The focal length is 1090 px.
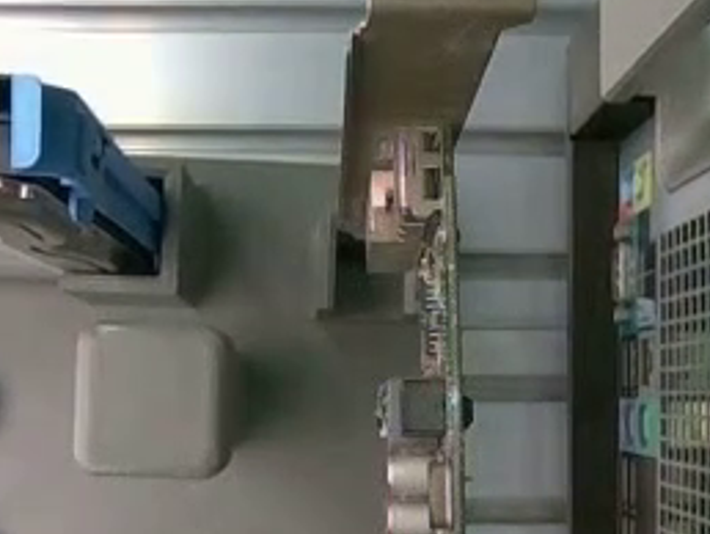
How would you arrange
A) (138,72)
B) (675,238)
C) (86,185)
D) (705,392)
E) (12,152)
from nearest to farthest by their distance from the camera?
(12,152), (86,185), (705,392), (675,238), (138,72)

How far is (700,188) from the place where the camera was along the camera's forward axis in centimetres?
27.0

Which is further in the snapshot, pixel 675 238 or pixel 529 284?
pixel 529 284

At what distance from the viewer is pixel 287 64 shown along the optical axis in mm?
361

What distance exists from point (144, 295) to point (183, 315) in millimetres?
31

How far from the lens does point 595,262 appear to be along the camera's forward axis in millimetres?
336

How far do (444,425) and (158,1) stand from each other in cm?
24.5

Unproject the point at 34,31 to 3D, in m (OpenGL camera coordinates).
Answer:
(-0.103, 0.075, -0.362)

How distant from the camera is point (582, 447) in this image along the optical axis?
33.1cm

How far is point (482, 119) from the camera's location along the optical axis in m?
0.36

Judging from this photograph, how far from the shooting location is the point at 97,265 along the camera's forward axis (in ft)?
0.97

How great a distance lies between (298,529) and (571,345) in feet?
0.34

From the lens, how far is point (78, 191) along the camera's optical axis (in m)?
0.21

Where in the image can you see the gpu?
(416, 450)

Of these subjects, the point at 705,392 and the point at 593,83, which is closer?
the point at 705,392

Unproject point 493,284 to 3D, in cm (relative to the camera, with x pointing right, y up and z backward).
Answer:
(4.5, -0.6, -35.3)

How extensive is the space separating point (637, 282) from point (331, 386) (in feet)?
0.33

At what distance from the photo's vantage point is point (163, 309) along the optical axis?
342 mm
